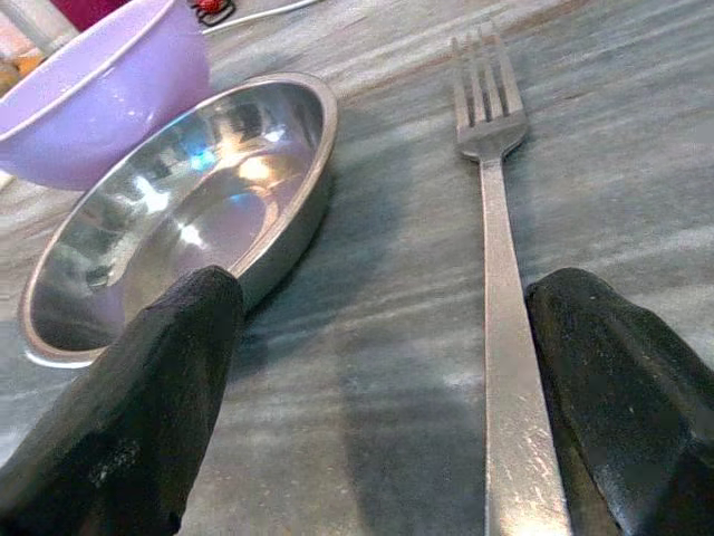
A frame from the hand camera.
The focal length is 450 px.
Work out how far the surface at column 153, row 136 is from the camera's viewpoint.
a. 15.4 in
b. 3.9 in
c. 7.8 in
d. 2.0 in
c. 7.8 in

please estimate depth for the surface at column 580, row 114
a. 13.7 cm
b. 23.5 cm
a. 13.7 cm

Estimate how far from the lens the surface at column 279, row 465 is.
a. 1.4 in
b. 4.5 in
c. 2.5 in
b. 4.5 in

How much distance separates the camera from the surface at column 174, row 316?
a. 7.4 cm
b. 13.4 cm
a. 7.4 cm

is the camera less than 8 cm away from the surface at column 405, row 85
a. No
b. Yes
a. No

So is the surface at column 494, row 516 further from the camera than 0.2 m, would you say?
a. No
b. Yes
a. No

